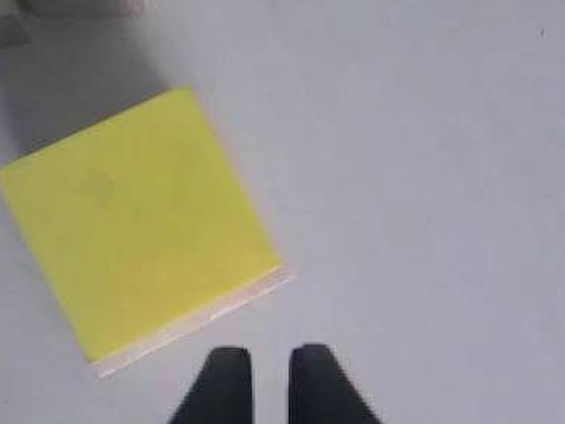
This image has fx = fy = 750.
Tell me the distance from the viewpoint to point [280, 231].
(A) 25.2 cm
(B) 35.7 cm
B
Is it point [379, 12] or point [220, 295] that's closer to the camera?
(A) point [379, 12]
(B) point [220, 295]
B
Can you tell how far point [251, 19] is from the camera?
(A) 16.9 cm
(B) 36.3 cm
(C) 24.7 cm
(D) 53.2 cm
B
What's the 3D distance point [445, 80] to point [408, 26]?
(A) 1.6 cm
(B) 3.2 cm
B
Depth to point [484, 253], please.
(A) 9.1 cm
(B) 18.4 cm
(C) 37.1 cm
C
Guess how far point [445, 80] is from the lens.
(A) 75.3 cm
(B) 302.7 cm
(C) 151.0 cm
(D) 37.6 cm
D
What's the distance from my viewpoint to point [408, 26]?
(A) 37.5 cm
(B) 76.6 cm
A
